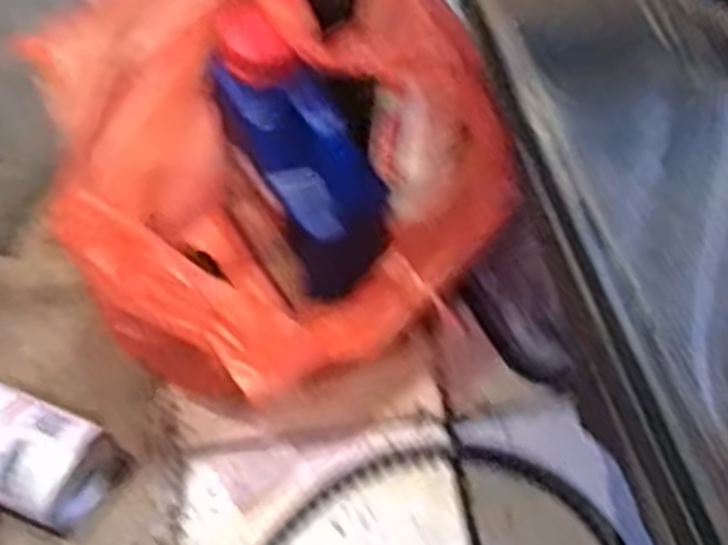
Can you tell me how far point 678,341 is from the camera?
0.391 m

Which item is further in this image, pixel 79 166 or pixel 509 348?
pixel 509 348

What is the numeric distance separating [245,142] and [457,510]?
272 millimetres

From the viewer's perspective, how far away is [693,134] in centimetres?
46.3

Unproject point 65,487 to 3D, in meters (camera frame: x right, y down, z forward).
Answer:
(-0.173, 0.126, 0.600)

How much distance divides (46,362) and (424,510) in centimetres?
26.8

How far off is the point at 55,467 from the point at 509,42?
1.128 feet

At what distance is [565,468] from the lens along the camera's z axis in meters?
0.670

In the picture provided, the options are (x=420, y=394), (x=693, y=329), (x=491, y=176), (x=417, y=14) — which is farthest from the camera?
(x=420, y=394)

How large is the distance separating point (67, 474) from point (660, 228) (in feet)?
1.187

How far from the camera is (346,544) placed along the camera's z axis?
2.144 ft

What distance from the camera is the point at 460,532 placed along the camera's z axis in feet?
2.148

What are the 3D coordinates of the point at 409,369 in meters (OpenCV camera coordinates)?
(0.033, 0.068, 0.715)

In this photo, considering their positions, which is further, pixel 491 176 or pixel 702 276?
pixel 491 176

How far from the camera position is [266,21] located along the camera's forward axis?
61.5cm

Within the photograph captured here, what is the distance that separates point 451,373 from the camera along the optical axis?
725 mm

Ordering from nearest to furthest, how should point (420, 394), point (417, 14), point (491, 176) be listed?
point (417, 14) → point (491, 176) → point (420, 394)

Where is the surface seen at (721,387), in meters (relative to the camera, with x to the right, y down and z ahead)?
(0.134, 0.043, 0.376)

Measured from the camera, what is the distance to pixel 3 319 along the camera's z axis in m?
0.702

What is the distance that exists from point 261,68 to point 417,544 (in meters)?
0.311

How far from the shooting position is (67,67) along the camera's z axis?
58.3cm

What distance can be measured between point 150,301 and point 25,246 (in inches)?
8.81

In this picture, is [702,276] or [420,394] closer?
[702,276]
